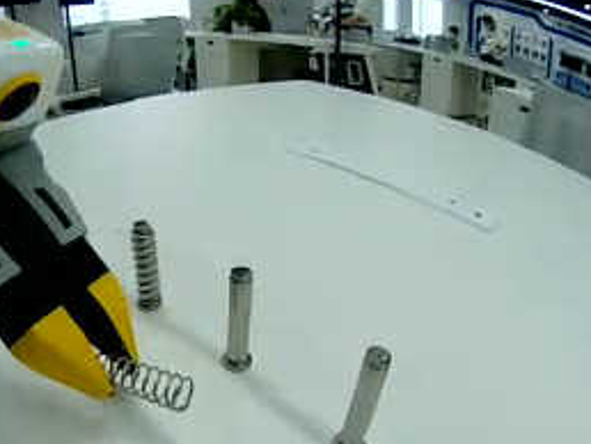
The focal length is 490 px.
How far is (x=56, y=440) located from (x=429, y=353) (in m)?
0.232

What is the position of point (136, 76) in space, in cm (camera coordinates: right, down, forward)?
(-80.8, -84.7, 254.2)

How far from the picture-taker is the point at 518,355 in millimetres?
316

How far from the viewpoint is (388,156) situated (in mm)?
707

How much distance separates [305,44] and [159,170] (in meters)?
3.486

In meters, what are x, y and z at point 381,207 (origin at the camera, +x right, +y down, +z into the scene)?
(0.092, -0.019, 0.517)

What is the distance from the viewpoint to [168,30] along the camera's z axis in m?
2.699

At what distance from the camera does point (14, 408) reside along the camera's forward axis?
8.24 inches

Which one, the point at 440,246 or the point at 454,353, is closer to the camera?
the point at 454,353

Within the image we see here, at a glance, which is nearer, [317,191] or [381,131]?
[317,191]

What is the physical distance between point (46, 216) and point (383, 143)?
63.8 centimetres

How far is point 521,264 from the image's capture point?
1.486 feet

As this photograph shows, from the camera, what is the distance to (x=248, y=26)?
434.2 cm

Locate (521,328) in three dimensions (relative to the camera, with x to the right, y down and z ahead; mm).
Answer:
(182, 66, 348)

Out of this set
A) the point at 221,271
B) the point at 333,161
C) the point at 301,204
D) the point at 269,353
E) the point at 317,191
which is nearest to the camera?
the point at 269,353

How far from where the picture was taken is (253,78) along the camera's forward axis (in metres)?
4.178

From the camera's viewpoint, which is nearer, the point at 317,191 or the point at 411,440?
the point at 411,440

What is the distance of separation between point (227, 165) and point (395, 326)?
0.332 meters

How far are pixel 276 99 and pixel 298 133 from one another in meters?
0.299

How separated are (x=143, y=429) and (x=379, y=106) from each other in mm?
1011

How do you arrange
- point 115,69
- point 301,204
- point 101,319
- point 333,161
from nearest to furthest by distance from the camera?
point 101,319 → point 301,204 → point 333,161 → point 115,69

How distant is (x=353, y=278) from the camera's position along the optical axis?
37.5 cm

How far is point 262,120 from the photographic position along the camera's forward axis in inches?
32.96
